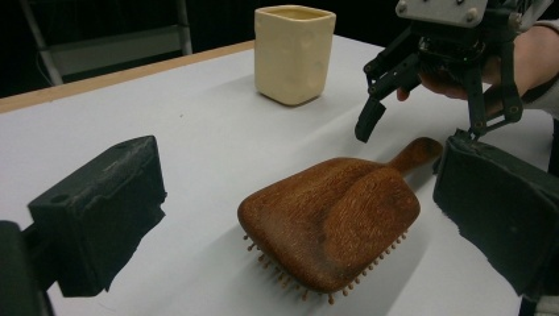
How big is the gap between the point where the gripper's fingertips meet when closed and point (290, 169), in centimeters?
17.1

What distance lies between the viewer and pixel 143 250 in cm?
19.9

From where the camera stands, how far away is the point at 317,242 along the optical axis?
15.2 cm

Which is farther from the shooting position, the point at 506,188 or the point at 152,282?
the point at 152,282

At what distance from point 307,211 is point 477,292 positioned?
13.1cm

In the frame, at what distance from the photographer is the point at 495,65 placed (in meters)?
0.217

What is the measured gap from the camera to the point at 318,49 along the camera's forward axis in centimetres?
35.3

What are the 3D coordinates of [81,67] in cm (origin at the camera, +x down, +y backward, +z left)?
(-46.9, -146.8, 102.7)

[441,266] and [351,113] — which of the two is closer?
[441,266]

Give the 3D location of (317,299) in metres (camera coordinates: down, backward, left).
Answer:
(0.089, -0.179, -0.024)

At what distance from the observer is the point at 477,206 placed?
0.072 meters

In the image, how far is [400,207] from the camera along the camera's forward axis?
19.3 centimetres

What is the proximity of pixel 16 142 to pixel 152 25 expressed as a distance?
6.507ft

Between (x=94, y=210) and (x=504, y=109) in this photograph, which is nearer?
(x=94, y=210)

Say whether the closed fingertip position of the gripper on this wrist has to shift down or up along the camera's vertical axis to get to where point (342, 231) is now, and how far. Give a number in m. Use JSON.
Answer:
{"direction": "down", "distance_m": 0.040}

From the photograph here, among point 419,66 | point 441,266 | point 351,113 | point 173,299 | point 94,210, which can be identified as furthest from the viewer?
point 351,113

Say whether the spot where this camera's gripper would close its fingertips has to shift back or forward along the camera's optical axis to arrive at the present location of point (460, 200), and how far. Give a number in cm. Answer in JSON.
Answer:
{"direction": "back", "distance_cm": 3.5}

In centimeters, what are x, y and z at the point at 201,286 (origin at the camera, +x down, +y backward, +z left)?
(8.2, -18.1, 5.0)

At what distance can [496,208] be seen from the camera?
6.7 cm

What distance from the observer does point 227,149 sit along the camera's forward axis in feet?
0.990

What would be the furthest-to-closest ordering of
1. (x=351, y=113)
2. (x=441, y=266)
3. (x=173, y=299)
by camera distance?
(x=351, y=113)
(x=441, y=266)
(x=173, y=299)

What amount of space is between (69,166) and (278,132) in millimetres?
211

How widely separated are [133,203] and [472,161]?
0.290 feet

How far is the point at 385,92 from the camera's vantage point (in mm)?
263

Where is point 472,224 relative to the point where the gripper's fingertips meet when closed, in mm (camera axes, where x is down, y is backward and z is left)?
(15, 37, -41)

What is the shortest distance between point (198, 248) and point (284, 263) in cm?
8.2

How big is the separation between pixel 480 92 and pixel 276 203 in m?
0.177
